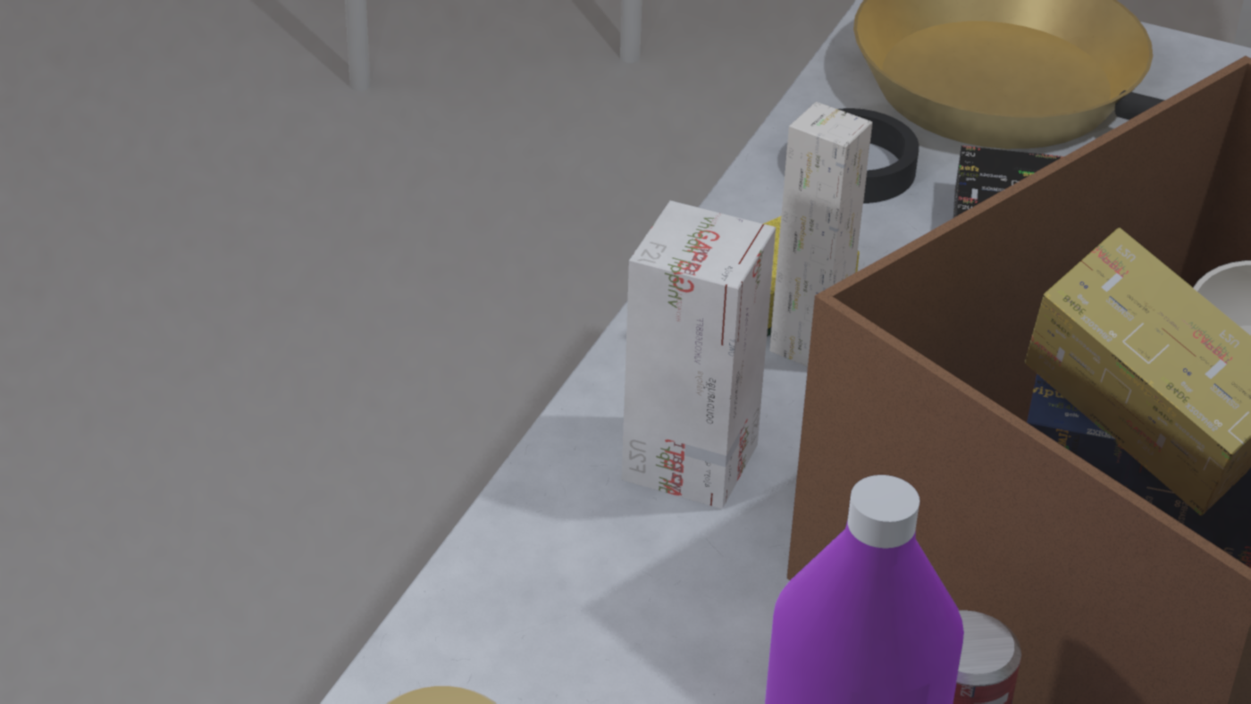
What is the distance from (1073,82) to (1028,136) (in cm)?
11.7

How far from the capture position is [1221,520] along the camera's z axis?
1284 millimetres

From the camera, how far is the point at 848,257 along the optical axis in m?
1.51

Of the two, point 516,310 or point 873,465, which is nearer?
point 873,465

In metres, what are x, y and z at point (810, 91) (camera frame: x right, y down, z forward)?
(0.150, -0.211, 1.831)

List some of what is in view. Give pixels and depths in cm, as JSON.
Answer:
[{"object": "box", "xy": [818, 219], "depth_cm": 147.8}]

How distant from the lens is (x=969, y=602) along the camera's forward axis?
4.149 feet

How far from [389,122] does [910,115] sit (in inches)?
53.19

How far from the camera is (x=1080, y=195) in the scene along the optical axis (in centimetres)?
139.5

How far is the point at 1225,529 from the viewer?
4.222ft

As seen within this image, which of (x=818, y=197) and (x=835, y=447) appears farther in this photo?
(x=818, y=197)

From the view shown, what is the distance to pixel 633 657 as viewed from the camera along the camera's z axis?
1.34m

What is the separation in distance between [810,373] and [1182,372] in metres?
0.21

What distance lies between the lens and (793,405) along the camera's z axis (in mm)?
1524

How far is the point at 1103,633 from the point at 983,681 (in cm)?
7.9

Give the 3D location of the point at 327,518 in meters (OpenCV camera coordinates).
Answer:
(-0.319, 0.179, 2.422)

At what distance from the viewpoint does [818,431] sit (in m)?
1.31

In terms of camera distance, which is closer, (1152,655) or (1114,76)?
(1152,655)
